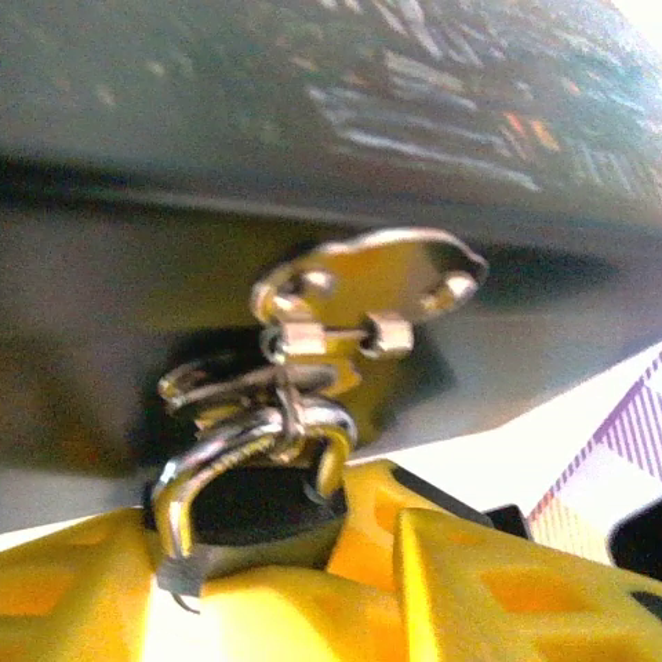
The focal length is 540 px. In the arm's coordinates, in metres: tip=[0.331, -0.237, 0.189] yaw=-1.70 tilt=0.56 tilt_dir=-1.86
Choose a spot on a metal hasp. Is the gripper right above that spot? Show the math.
Metal hasp: at (247, 417)
Going straight down, the gripper lands at: (273, 537)
Offset right in the picture ≈ -0.005 m
Offset up in the picture ≈ 0.032 m
Picture right, in the arm's axes = (cos(yaw), sin(yaw)) = (cos(-1.70), sin(-1.70)) = (-0.129, -0.992)
Picture up, in the arm's axes = (-sin(yaw), cos(yaw)) = (0.992, -0.129)
Move = offset right × picture right + offset up × picture up = -0.005 × (-0.129, -0.992) + 0.032 × (0.992, -0.129) = (0.032, 0.001) m
Target = tip + move = (0.331, -0.237) + (0.032, 0.001) = (0.363, -0.236) m
Length of the move = √(0.032² + 0.001²) = 0.032 m
Lined up (within 0.02 m)? 0.032 ≥ 0.02, so no
